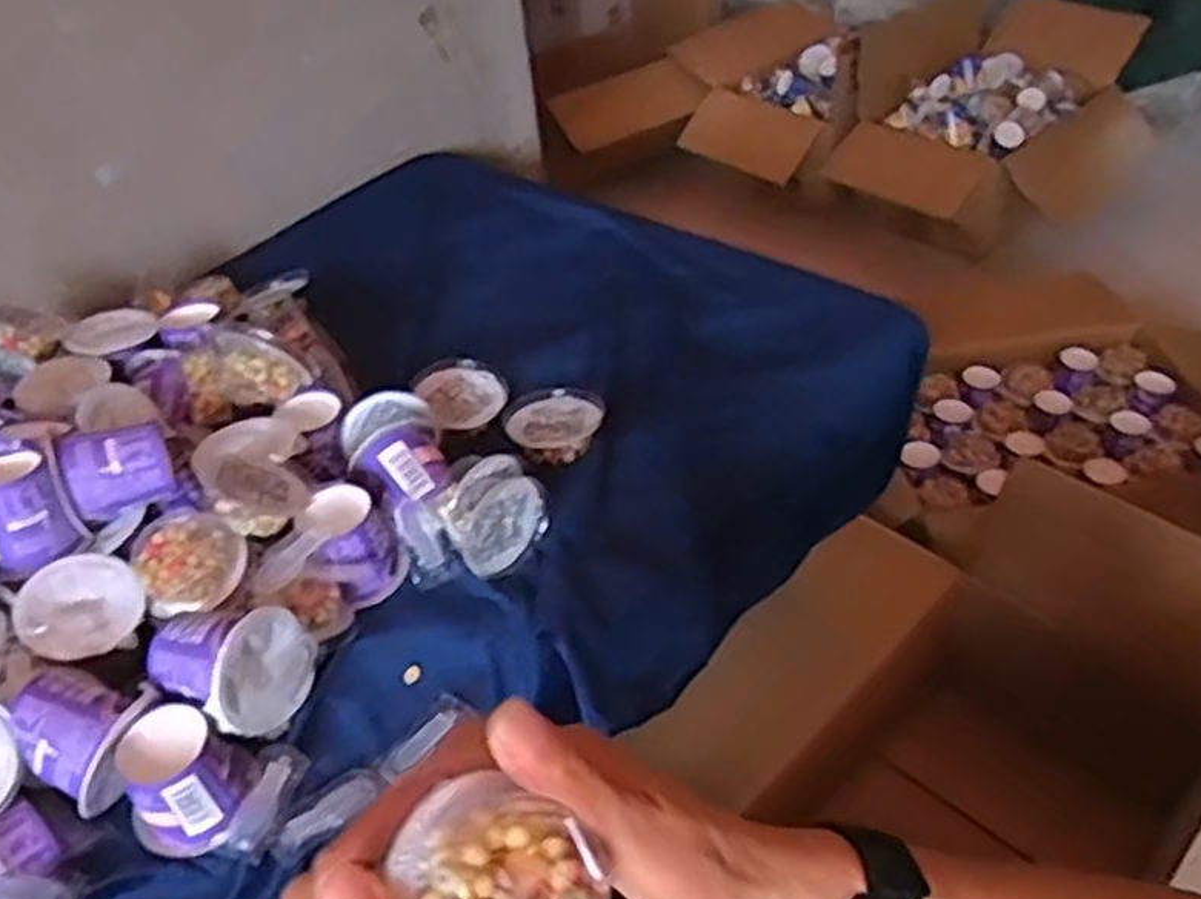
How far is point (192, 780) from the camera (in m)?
0.52
